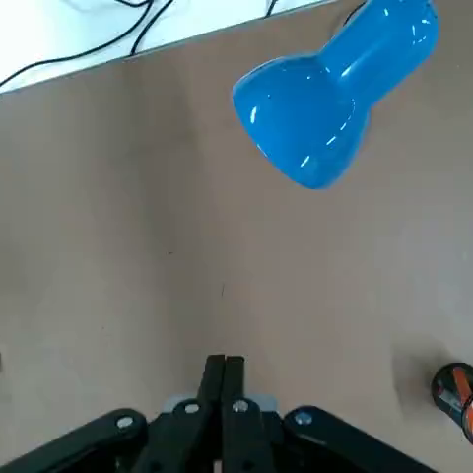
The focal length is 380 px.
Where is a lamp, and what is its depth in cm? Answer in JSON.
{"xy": [337, 94], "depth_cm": 25.7}
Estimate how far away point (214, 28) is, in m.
0.571
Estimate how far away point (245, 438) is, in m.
0.092
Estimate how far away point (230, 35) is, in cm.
56.6
